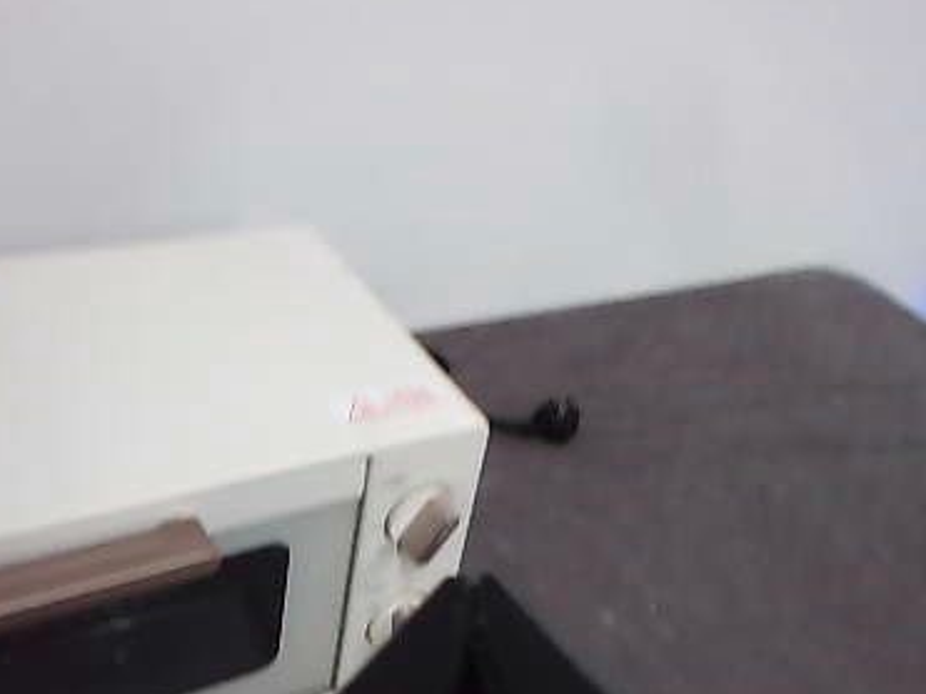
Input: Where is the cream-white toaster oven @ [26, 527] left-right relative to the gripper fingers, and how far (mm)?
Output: 169 mm left or so.
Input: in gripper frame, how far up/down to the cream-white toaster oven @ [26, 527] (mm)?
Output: Shift 130 mm down.
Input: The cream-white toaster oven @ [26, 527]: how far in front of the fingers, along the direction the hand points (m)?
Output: 0.280 m or so.
